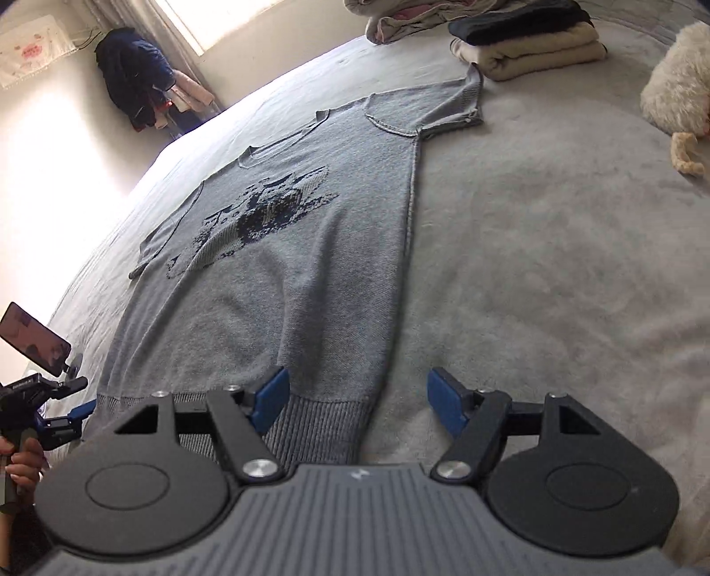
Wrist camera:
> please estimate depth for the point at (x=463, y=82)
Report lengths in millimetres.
349 mm.
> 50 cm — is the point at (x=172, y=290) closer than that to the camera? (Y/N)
Y.
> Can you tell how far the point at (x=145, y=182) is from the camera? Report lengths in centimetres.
126.3 cm.
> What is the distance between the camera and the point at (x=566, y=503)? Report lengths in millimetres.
39 mm.
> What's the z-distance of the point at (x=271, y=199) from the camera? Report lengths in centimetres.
36.5 cm.
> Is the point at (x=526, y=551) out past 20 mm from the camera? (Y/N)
Y.
